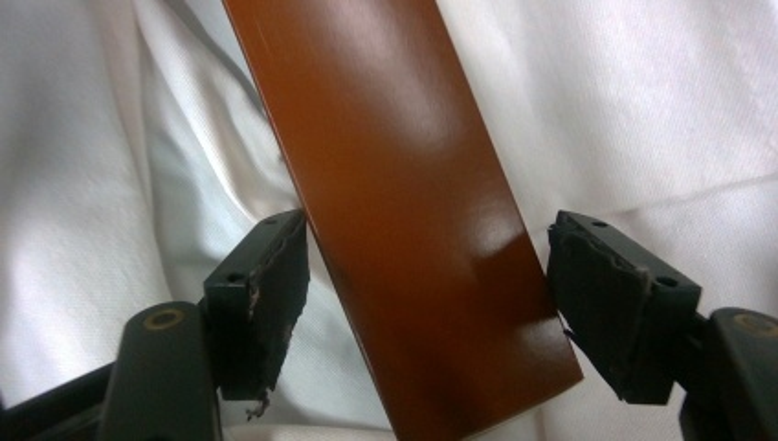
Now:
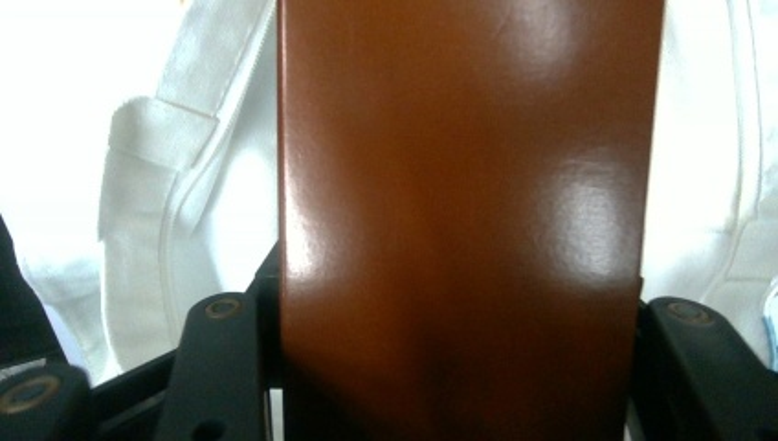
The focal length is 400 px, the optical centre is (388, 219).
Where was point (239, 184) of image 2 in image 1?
[43, 283]
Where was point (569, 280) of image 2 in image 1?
moved
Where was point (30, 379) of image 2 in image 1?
on the gripper
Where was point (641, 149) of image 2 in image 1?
moved
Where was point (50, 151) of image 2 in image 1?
out of view
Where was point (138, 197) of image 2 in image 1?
out of view
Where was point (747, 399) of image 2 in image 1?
on the gripper
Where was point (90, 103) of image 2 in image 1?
out of view
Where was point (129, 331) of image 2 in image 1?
out of view
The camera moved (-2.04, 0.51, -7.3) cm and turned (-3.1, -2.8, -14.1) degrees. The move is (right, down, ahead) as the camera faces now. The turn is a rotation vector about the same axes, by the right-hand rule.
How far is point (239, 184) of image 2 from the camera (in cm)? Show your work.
Match in image 1: (43, 283)
Lens distortion: small
Corrected for the turn = (43, 283) rotated by (3.1, 2.8, 14.1) degrees = (74, 179)
Shift in x = 74 − 239 = -165 px
Pixels from centre = 74 − 388 = -314 px
Depth = (focal length × move right − pixels from centre × move ahead) / shift = (400 × (-2.04) − (-314) × (-7.3)) / (-165) = (-816 − 2292.2) / (-165) = -3108.2 / (-165) = 18.8 cm
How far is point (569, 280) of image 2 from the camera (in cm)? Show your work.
Match in image 1: it moved, so can't triangulate
Estimated depth ≈ 6.9 cm
